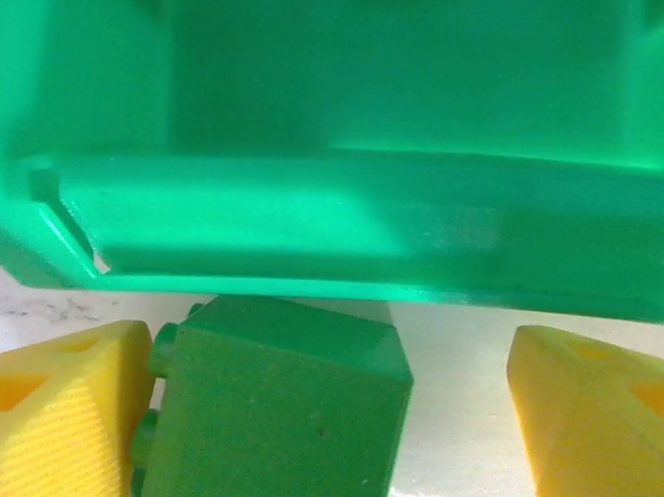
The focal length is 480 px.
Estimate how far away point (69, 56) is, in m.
0.072
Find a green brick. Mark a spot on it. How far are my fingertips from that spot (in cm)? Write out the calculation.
Where the fingertips would meet: at (331, 349), depth ≈ 9.5 cm
Green brick: at (285, 403), depth ≈ 7.0 cm
Ahead = object depth − fingertip depth = 7.0 − 9.5 = -2.5 cm
Right of the fingertips ≈ -0.7 cm
Down from the fingertips ≈ 0.0 cm
Straight-line distance = √(ahead² + right² + down²) = √((-2.5)² + (-0.7)² + 0.0²) = 2.6 cm
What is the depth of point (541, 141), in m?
0.101
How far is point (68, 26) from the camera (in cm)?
7.2
